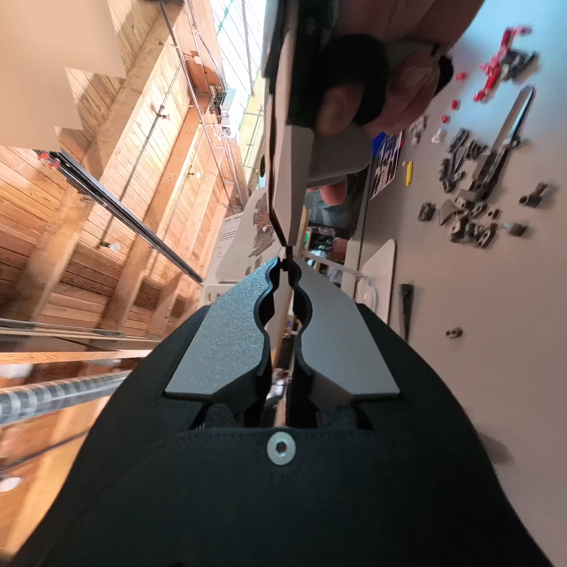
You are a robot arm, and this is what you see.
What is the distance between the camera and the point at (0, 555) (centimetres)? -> Around 254.7 centimetres
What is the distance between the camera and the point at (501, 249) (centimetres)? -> Around 18.2 centimetres
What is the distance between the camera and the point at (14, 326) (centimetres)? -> Around 210.9 centimetres
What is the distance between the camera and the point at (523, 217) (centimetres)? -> Around 17.0 centimetres
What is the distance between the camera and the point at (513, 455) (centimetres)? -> Around 14.2 centimetres
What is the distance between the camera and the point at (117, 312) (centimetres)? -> Around 340.3 centimetres
